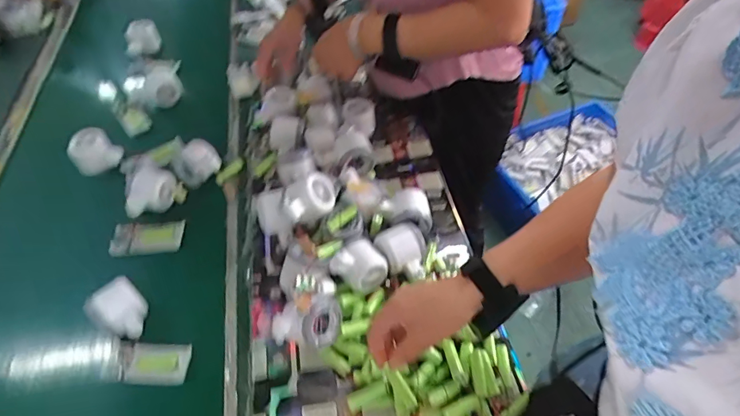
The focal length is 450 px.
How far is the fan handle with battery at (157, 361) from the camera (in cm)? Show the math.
Endpoints: (123, 363), (189, 365)
Real span ≈ 8.1 cm
Span in pixels = √((189 − 123)² + (365 − 363)²) = 66 px
Distance = focal length × real span / span in pixels = 450 × 8.1 / 66 = 55.2 cm
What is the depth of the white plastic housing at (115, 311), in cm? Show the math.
Endpoints: (97, 289), (139, 338)
Real span ≈ 8.3 cm
Span in pixels = √((139 − 97)² + (338 − 289)²) = 65 px
Distance = focal length × real span / span in pixels = 450 × 8.3 / 65 = 57.5 cm
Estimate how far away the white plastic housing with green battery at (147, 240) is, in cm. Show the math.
Endpoints: (110, 241), (183, 236)
Real span ≈ 11.1 cm
Span in pixels = √((183 − 110)² + (241 − 236)²) = 73 px
Distance = focal length × real span / span in pixels = 450 × 11.1 / 73 = 68.4 cm
